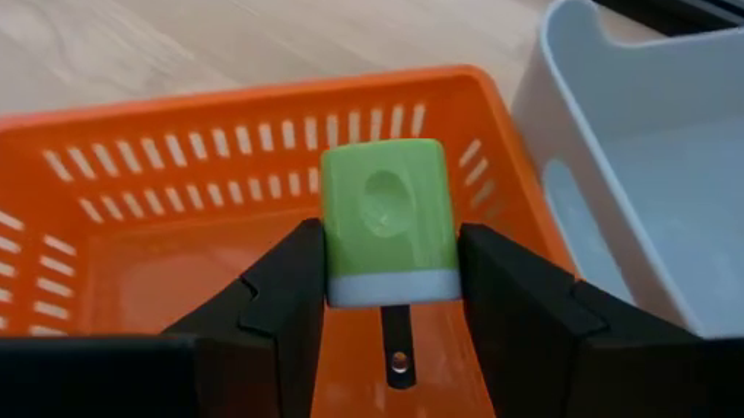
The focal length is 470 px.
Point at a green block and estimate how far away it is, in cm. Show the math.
Pixel: (385, 176)
Edge pixels: (382, 142), (395, 303)
Span in pixels = √((395 − 382)² + (303 − 142)²) = 162 px
Physical span ≈ 3.4 cm
Depth = focal length × physical span ÷ span in pixels = 470 × 3.4 ÷ 162 = 9.9 cm
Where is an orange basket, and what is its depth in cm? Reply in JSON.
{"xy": [105, 209], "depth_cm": 16.3}
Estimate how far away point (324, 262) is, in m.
0.091
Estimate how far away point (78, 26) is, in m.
0.223
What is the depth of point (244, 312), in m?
0.064
